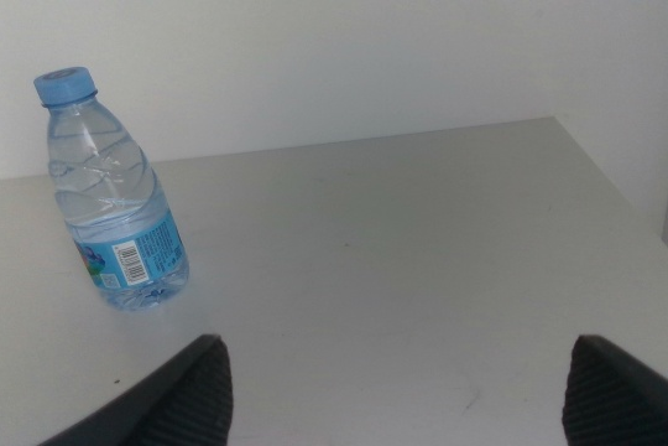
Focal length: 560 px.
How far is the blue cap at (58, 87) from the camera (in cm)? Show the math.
True span: about 3.0 cm
Endpoints: (39, 93), (90, 79)
Apparent span = sqrt((90 - 39)^2 + (93 - 79)^2) = 53 px
Distance from the camera = focal length * true span / apparent span = 560 * 3.0 / 53 = 31.7 cm
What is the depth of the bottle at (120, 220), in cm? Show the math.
True span: about 16.5 cm
Endpoints: (56, 70), (156, 304)
Apparent span = sqrt((156 - 56)^2 + (304 - 70)^2) = 254 px
Distance from the camera = focal length * true span / apparent span = 560 * 16.5 / 254 = 36.4 cm
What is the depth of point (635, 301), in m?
0.356
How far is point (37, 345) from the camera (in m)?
0.380
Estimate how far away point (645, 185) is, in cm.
67.6
